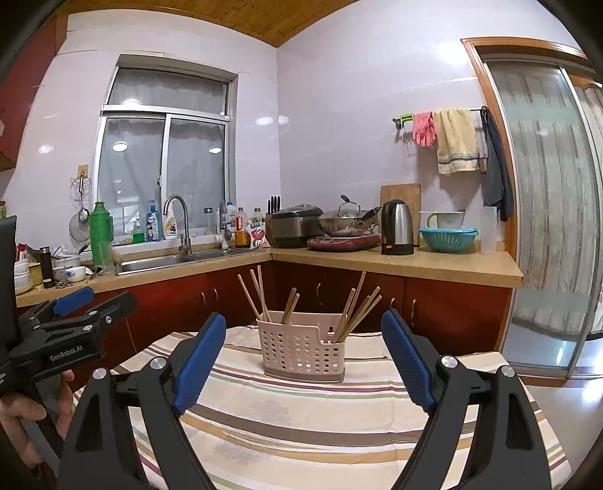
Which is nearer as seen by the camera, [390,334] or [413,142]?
[390,334]

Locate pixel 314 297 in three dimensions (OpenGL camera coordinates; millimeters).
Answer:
(50, -198, -1056)

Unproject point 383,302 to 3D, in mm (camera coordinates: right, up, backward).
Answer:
(293, -174, -796)

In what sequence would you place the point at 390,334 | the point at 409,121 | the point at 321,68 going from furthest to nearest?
the point at 321,68 → the point at 409,121 → the point at 390,334

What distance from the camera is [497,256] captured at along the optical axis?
28.29 inches

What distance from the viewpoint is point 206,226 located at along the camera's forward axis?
5.294ft

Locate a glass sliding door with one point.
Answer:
(547, 211)

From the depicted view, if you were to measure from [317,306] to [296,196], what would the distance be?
3.542ft

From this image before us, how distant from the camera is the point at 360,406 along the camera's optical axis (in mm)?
363

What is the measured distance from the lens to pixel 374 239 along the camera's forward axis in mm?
1176

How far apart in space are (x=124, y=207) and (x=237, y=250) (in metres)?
0.915

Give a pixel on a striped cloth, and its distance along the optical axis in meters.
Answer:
(301,418), 0.344 meters

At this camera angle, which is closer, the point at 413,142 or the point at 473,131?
the point at 473,131

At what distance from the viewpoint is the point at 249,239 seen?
1486mm

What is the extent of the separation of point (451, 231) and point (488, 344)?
1.584 ft

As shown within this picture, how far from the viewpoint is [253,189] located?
178.6cm

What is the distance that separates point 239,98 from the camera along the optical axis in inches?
62.47

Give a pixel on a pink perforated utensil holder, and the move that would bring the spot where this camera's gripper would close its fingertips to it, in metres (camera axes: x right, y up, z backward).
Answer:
(299, 350), offset (-0.008, -0.162, -0.319)

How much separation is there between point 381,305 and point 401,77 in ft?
4.538

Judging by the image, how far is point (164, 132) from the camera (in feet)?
4.225
